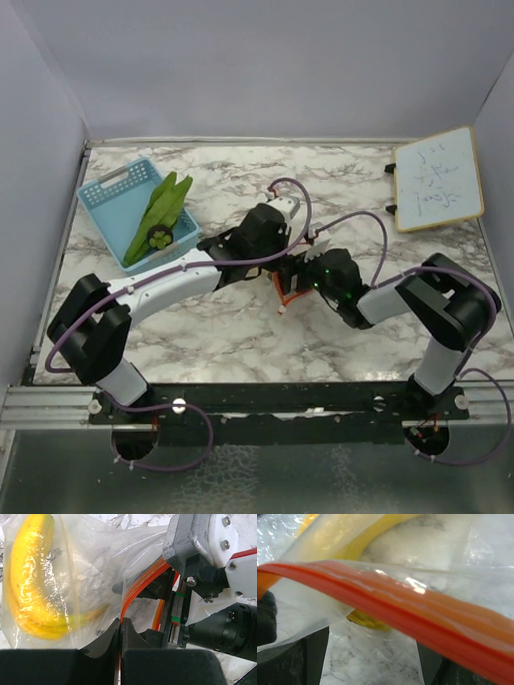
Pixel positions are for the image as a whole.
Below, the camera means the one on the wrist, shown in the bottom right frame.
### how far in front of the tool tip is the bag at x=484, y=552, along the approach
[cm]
roughly 5.5 centimetres

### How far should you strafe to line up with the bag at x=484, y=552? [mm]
right: 97 millimetres

